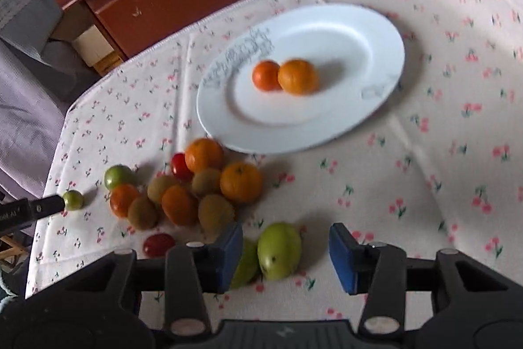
Quick check: is the green fruit seen at <279, 241> too wide for fingers that open to 4 cm? Return a boolean.

false

In the image, is the green fruit seen at <279, 241> up or down from the white plate seen at <355, 49>?

down

is the green fruit seen at <279, 241> closer to the camera than the white plate seen at <355, 49> or farther? one word please

closer

Which way should someone move the white plate seen at <355, 49> so it appears centred left-to-right in the photo, with the camera unchanged?

left

